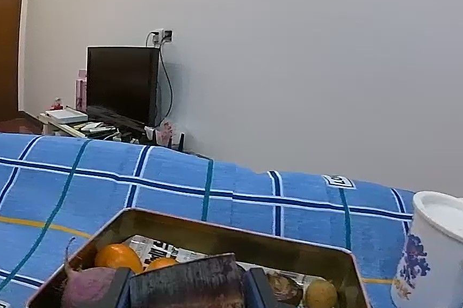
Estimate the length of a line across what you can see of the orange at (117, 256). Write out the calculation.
Actual size: about 3.3 cm
Opposite edges: (96, 253), (139, 260)
Size in pixels = sqrt((139 - 96)^2 + (260 - 253)^2) = 44 px
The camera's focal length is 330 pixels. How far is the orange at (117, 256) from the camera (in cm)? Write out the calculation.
Depth = focal length * actual size / size in pixels = 330 * 3.3 / 44 = 24.8 cm
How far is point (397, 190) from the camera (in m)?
0.36
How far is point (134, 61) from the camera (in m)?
1.79
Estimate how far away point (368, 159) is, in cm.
110.7
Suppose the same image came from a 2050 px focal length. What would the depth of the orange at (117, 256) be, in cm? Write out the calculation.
Depth = focal length * actual size / size in pixels = 2050 * 3.3 / 44 = 153.8 cm
